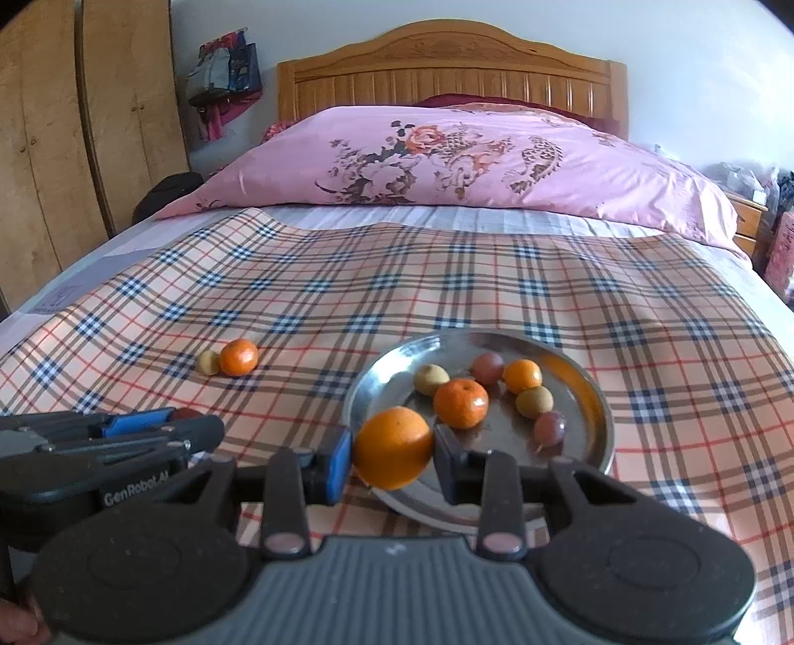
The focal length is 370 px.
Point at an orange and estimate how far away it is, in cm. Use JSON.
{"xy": [392, 446], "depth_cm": 12.8}
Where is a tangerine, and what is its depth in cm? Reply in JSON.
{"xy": [238, 359], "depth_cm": 36.0}
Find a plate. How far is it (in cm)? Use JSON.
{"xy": [384, 386], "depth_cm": 32.7}
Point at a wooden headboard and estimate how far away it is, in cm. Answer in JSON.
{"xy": [417, 61], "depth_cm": 155.2}
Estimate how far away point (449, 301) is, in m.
0.45
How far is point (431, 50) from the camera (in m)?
1.50
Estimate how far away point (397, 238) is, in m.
0.61
